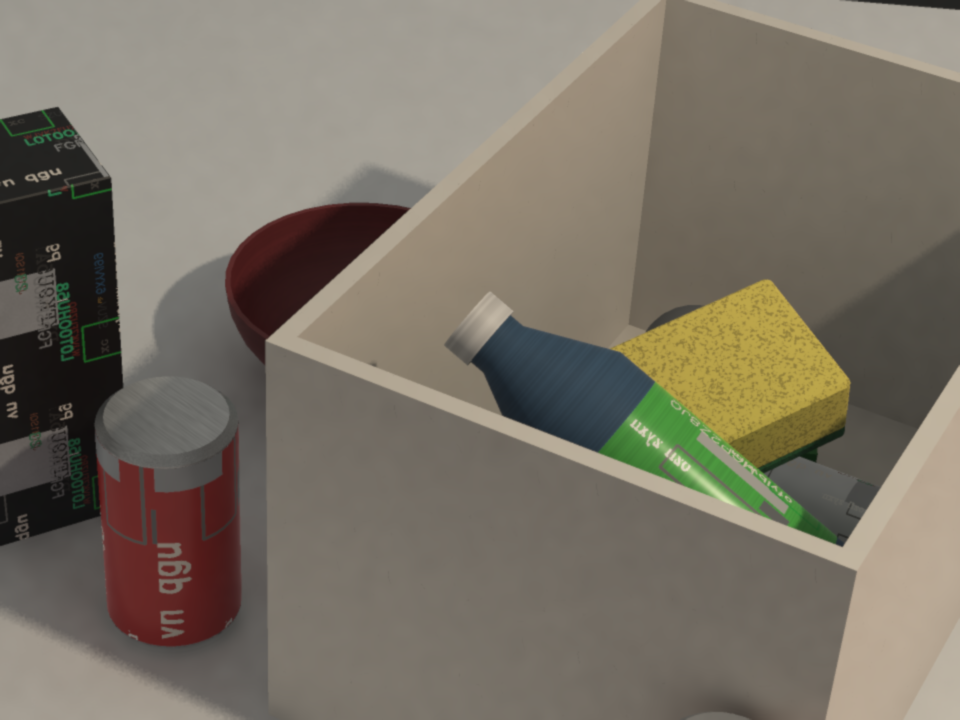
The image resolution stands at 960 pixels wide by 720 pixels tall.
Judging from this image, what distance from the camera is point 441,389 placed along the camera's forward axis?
3.496ft

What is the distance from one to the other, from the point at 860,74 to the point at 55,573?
483 millimetres

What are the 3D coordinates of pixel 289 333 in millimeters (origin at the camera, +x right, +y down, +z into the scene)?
(-79, -11, 906)

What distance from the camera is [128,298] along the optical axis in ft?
4.24

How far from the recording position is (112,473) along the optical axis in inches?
39.56

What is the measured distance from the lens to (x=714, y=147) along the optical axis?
1.20 metres

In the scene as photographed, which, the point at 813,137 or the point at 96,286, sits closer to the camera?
the point at 96,286

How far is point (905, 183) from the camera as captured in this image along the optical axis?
45.28 inches

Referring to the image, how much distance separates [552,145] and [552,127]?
1.1cm

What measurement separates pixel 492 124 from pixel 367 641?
0.58m

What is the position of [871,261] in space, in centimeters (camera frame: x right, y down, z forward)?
(21.2, -5.3, 118.6)

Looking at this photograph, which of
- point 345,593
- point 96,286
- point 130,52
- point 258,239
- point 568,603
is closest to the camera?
point 568,603

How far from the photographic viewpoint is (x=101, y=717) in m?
1.03

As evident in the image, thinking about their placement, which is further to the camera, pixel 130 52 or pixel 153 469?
pixel 130 52

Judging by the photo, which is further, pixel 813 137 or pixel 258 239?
pixel 258 239

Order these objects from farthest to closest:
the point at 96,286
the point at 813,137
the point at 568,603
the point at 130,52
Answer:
1. the point at 130,52
2. the point at 813,137
3. the point at 96,286
4. the point at 568,603

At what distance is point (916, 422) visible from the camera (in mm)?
1227

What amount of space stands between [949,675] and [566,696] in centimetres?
24.9

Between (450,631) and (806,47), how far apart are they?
15.24 inches

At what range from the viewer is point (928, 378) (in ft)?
3.96

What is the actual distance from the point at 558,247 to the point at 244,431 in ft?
0.67

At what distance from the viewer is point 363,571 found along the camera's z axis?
947 millimetres

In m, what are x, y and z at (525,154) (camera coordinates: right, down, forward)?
(0.022, -0.099, 1.060)
